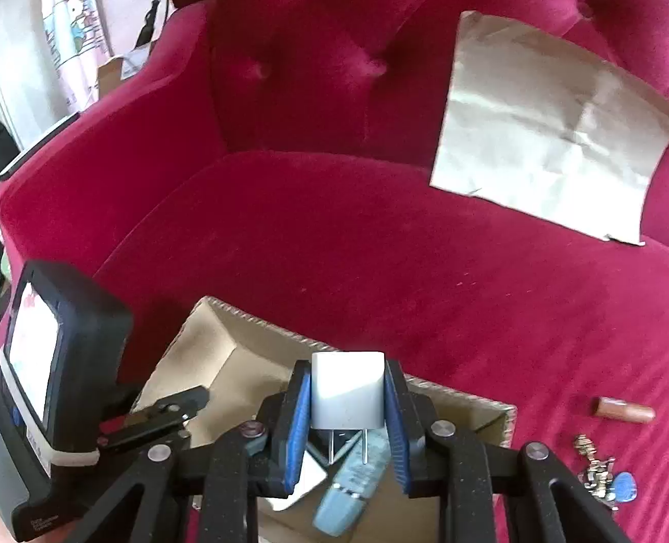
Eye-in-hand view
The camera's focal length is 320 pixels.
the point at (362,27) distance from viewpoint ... 33 centimetres.
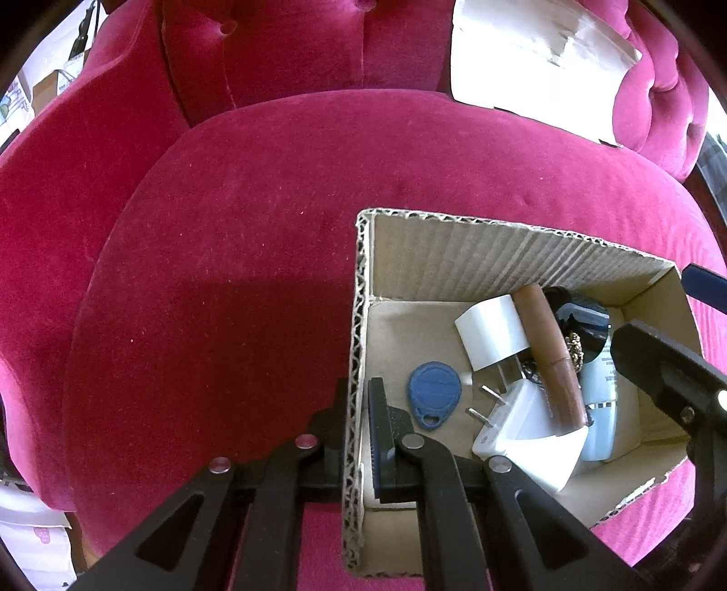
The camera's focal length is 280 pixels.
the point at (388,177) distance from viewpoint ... 24 centimetres.
